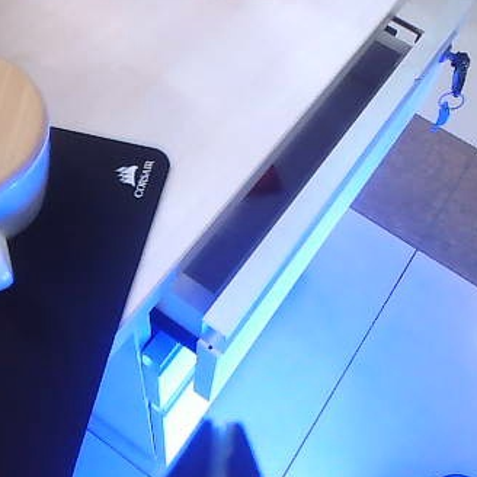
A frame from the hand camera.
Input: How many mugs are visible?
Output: One
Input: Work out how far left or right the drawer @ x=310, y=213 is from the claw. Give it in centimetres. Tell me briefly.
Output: From here, 2 centimetres to the right.
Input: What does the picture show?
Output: A light desktop with a black Corsair mat and a wooden-lidded mug, beside a partly open drawer with a key in its lock, above a tiled floor in blue light.
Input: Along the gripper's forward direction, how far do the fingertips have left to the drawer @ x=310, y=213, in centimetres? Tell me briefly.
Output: Around 31 centimetres forward.
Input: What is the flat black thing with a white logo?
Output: A Corsair desk mat
